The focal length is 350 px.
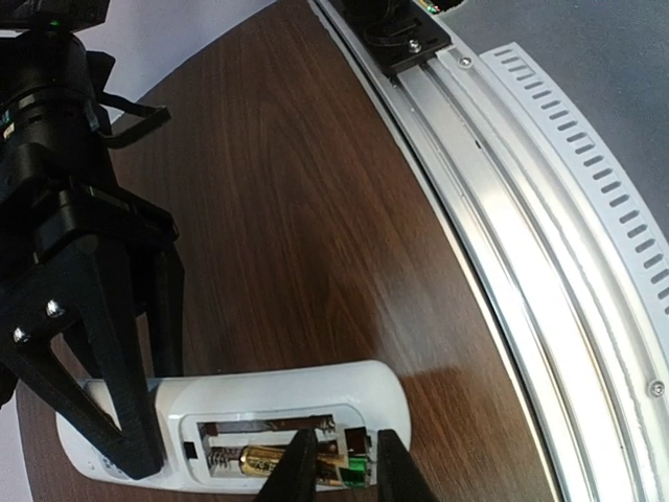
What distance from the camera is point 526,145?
215 mm

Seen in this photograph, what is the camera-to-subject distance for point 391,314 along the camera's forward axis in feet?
0.724

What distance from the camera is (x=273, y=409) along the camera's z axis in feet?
0.334

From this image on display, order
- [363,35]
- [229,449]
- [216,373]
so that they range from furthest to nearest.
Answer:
1. [363,35]
2. [216,373]
3. [229,449]

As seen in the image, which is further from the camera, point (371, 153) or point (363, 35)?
point (363, 35)

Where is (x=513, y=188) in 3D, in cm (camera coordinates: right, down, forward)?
(11.3, -4.8, 21.2)

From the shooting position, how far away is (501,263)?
20.4cm

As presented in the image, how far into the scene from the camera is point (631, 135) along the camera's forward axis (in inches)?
7.31

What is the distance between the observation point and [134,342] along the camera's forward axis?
93 mm

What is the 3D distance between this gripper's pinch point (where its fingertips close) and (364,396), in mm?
16

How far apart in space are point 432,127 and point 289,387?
0.215 meters

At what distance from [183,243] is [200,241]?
0.074 feet

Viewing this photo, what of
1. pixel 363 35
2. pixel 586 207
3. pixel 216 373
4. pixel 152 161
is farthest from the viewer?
pixel 152 161

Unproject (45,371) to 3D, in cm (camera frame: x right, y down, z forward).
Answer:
(-10.1, 3.7, 8.6)

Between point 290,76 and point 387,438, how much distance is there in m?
0.335

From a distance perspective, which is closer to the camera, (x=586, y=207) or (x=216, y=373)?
(x=586, y=207)

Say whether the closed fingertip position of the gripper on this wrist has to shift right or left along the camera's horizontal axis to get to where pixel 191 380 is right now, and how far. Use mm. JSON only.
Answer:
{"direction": "left", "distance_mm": 53}

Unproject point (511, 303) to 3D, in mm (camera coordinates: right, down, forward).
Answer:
(101, 25, 195)

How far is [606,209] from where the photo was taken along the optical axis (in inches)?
7.23

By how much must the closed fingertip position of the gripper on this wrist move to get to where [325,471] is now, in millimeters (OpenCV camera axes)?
(-6, 11, 2)

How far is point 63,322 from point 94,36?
0.509 metres

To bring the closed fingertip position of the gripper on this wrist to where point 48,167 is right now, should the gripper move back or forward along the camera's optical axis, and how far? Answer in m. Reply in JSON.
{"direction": "back", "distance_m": 0.019}

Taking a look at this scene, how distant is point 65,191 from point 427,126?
237 millimetres

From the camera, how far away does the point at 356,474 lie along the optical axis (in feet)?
0.310

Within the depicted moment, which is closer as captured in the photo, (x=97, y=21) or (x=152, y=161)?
(x=97, y=21)

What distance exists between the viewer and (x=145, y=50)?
40.0cm

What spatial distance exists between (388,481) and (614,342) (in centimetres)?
17.8
